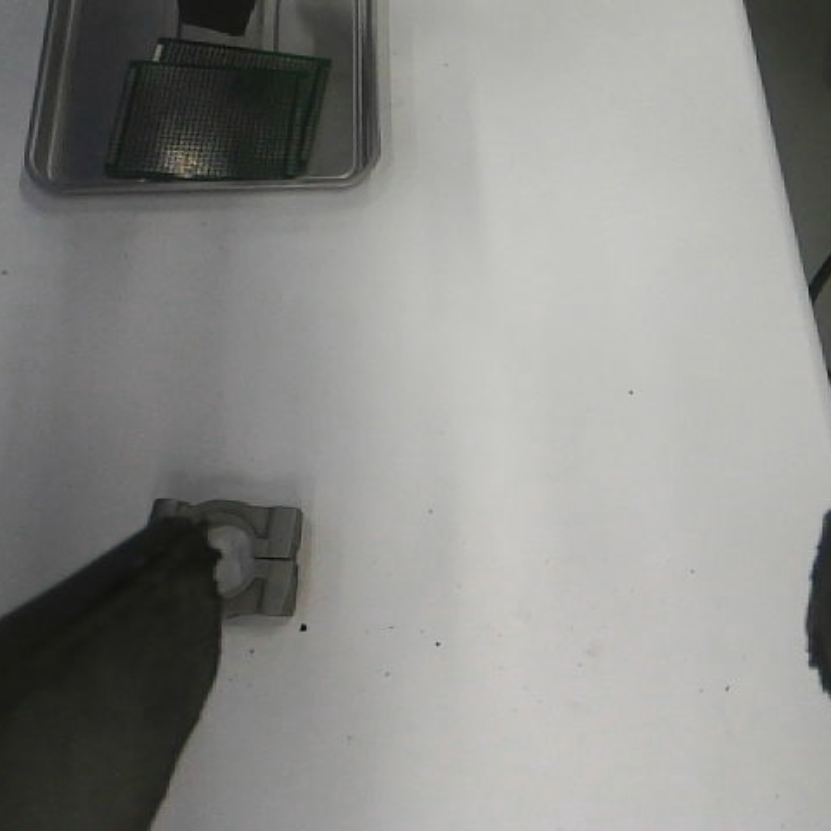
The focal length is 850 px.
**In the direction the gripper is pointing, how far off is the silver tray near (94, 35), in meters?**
Approx. 0.341 m.

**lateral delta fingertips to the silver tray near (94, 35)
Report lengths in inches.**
7.4 in left, roughly.

